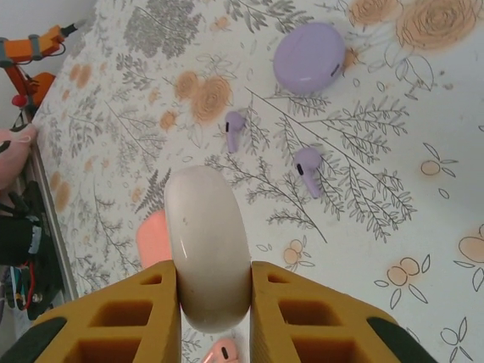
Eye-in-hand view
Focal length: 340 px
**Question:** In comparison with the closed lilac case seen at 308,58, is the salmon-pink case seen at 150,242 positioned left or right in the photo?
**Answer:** left

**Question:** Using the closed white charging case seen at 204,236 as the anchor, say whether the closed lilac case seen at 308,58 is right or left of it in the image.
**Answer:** right

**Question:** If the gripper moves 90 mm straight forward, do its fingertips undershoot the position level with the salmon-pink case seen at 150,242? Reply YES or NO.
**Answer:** YES

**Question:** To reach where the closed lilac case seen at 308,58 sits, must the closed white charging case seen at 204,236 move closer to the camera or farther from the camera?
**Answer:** farther

